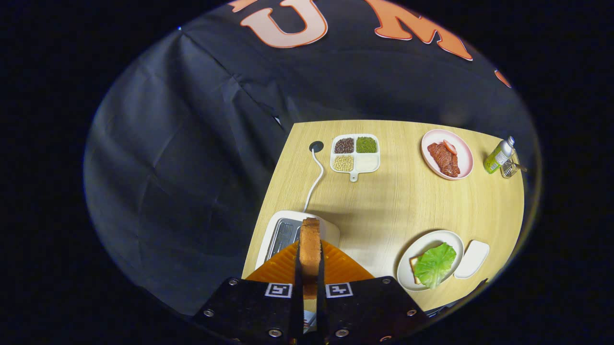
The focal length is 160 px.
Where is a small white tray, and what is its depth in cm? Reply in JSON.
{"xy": [359, 156], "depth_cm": 46.1}
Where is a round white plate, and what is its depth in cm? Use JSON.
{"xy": [435, 135], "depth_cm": 39.5}
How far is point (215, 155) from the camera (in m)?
0.70
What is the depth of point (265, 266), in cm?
9.3
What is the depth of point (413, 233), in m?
0.32
